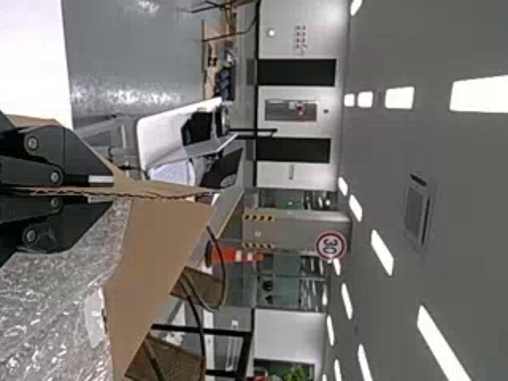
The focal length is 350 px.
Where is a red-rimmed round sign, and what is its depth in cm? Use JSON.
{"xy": [330, 242], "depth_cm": 524.7}
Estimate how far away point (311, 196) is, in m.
10.777
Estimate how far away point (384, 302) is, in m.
5.255
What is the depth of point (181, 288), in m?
2.031
